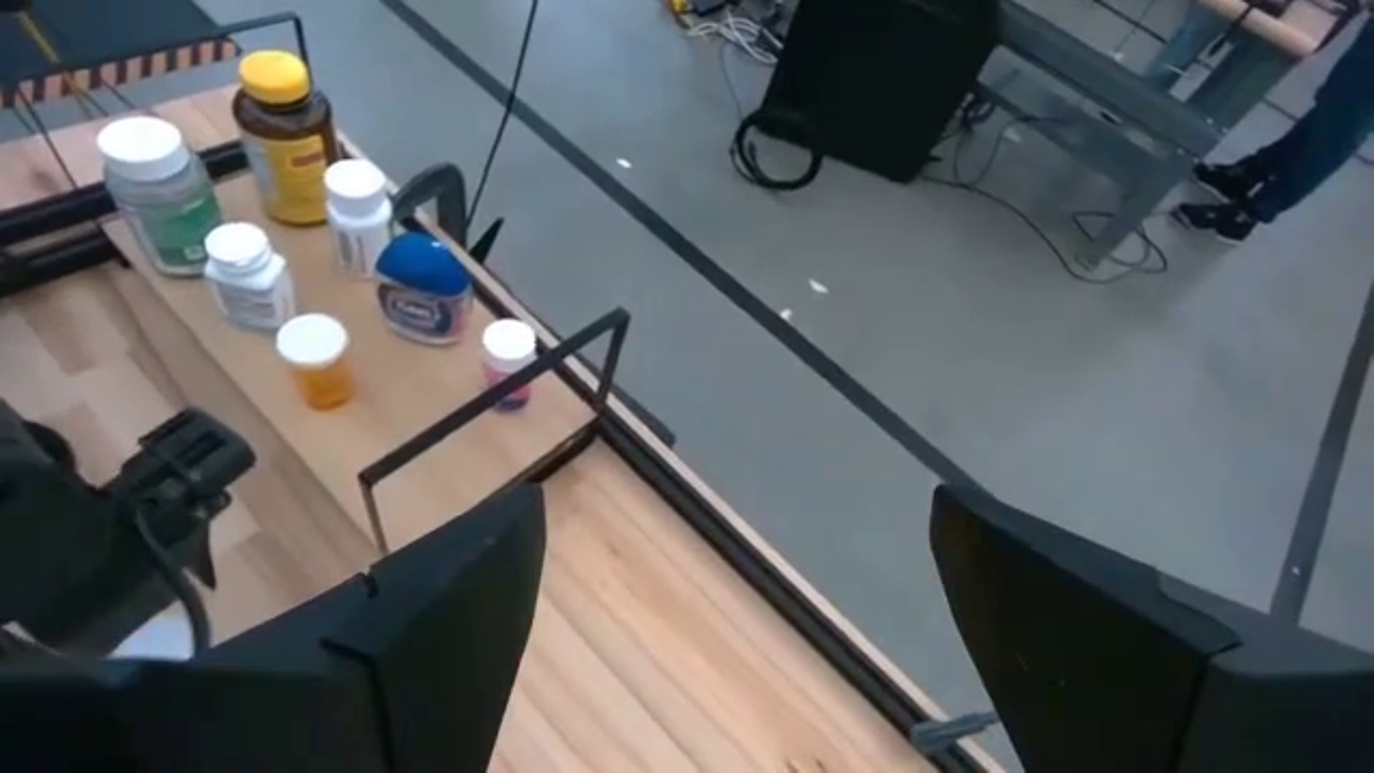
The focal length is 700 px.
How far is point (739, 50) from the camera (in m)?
2.797
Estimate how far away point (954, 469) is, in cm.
182.2
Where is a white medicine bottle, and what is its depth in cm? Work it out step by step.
Position in the image: (245, 269)
Opposite edges: (213, 294), (282, 260)
Size in pixels = sqrt((282 - 213)**2 + (294 - 260)**2) = 77 px
Physical size ~ 5.7 cm
Depth = focal length * physical size / size in pixels = 700 * 5.7 / 77 = 51.8 cm
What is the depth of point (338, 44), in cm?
224.9
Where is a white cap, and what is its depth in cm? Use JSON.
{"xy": [140, 142], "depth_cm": 49.9}
